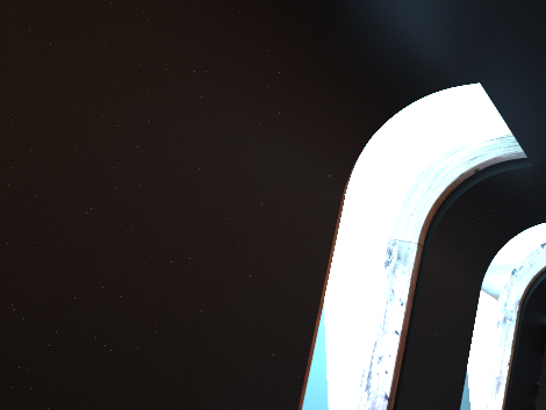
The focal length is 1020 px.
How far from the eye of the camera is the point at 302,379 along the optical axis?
4.35 meters

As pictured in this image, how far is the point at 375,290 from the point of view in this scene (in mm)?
9312

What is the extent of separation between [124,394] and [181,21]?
112cm

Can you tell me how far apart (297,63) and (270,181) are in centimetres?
46

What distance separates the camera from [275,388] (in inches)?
162

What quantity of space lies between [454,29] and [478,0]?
10.0 inches

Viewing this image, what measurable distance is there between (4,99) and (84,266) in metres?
0.59

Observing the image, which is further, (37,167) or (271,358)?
(271,358)

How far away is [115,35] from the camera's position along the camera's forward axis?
2.76m

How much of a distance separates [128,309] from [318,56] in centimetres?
123

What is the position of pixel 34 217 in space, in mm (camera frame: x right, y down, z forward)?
(-592, 29, 2569)

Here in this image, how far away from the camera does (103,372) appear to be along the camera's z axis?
2.97m

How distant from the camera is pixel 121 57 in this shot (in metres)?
2.80

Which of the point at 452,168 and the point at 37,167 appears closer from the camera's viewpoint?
the point at 37,167

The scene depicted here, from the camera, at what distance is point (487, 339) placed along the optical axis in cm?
1377

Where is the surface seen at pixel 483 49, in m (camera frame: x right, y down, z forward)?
(0.83, -0.62, 3.97)

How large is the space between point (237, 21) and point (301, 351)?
162 cm

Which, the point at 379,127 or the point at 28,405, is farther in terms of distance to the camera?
the point at 379,127

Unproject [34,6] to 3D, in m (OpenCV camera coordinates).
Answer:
(-0.57, -0.48, 2.44)

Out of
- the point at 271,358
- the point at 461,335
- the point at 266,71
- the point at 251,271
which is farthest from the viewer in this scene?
the point at 461,335

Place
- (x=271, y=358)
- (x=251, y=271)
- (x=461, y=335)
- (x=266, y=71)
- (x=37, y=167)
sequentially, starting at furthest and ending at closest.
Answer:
(x=461, y=335), (x=271, y=358), (x=251, y=271), (x=266, y=71), (x=37, y=167)

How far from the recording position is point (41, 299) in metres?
2.65

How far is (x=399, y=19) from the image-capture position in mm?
3665
